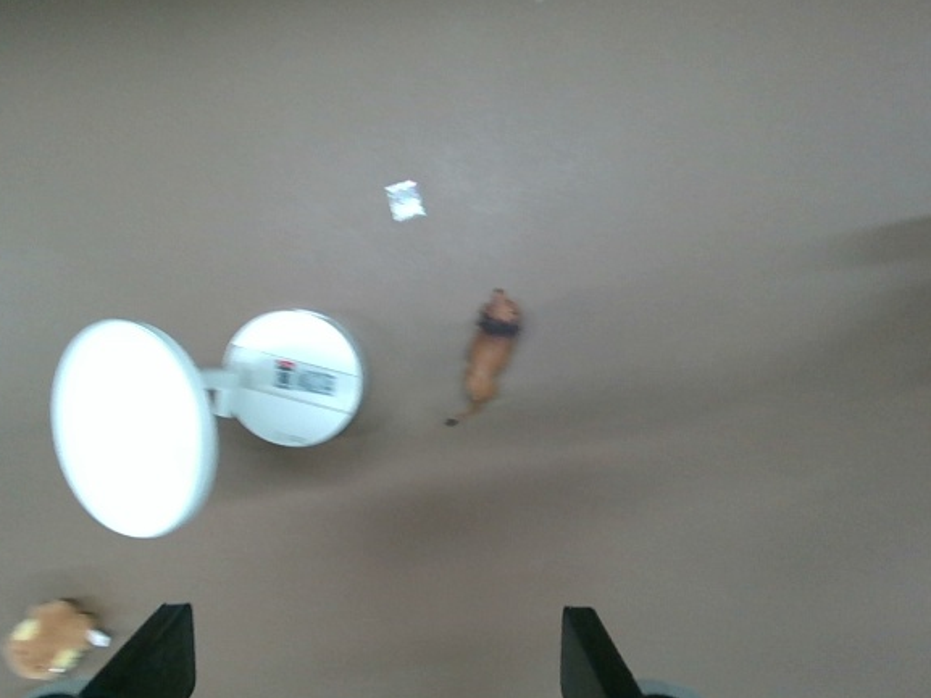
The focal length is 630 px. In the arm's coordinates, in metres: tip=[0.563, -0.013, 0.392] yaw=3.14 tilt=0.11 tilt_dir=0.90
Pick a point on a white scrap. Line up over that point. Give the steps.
White scrap: at (402, 202)
Spot straight below the gripper: (439, 375)
Gap right in the picture ≈ -0.030 m
Gap up in the picture ≈ 0.150 m
Picture right, in the arm's axes = (cos(yaw), sin(yaw)) = (cos(3.14), sin(3.14)) = (-1.000, 0.002)
Picture up, in the arm's axes = (-sin(yaw), cos(yaw)) = (-0.002, -1.000)
Move = gap right · picture right + gap up · picture up = -0.030 · (-1.000, 0.002) + 0.150 · (-0.002, -1.000) = (0.030, -0.150) m
Goal = tip + move = (0.563, -0.013) + (0.030, -0.150) = (0.593, -0.163) m
Length of the move = √(0.030² + (-0.150)²) = 0.153 m
Lined up already (within 0.02 m)? 0.153 ≥ 0.02, so no
